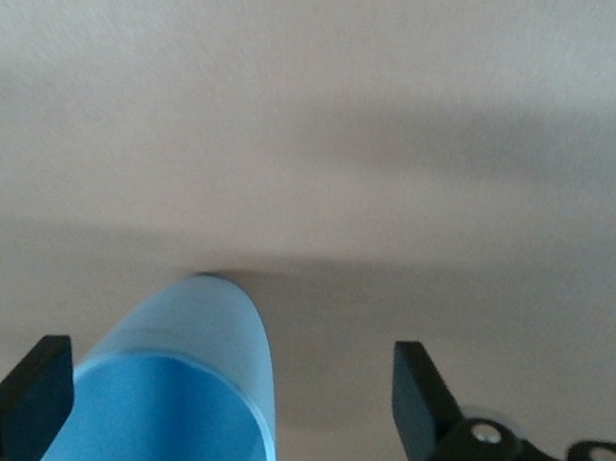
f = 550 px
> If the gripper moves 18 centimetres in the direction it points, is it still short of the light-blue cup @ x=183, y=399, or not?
No
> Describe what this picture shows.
A light-blue cup sits near the left finger of an open black gripper, against a plain greyish-beige surface with soft shadows.
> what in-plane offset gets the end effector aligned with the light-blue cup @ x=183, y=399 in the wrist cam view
Left 2.9 centimetres and down 5.5 centimetres
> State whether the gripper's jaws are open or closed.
Open
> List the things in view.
Blue cup, black gripper fingers, plain greyish-beige surface
